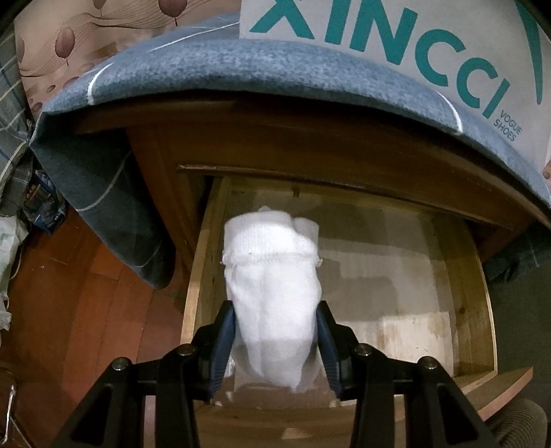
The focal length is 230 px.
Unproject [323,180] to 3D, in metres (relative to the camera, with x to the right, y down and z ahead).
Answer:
(0.033, -0.030, 0.153)

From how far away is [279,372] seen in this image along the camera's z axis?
90 mm

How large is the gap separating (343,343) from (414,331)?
23.4cm

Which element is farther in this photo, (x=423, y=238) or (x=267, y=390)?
(x=423, y=238)

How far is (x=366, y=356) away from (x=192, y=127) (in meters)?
0.143

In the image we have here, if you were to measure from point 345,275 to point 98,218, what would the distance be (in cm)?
26.7

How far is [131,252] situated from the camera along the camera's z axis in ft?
0.651

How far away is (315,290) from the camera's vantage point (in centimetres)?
10.3

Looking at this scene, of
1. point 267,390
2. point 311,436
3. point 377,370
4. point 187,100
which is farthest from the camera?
point 267,390

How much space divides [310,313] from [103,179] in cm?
15.6

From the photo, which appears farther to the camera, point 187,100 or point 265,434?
point 265,434

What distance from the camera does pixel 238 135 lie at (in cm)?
12.5

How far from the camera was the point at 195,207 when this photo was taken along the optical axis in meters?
0.207

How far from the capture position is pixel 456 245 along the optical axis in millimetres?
273

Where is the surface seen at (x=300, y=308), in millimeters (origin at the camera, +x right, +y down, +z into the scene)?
(11, 37, 96)

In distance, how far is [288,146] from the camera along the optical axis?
13.0cm

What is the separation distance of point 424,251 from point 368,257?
113 millimetres

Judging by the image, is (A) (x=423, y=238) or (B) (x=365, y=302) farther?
(A) (x=423, y=238)

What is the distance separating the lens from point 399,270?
280mm

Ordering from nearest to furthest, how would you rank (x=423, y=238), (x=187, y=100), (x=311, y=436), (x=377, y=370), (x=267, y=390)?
(x=377, y=370)
(x=187, y=100)
(x=311, y=436)
(x=267, y=390)
(x=423, y=238)

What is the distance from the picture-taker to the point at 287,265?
4.02 inches

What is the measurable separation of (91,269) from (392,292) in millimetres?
698

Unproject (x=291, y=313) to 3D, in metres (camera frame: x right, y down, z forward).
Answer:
(0.007, 0.039, 0.095)
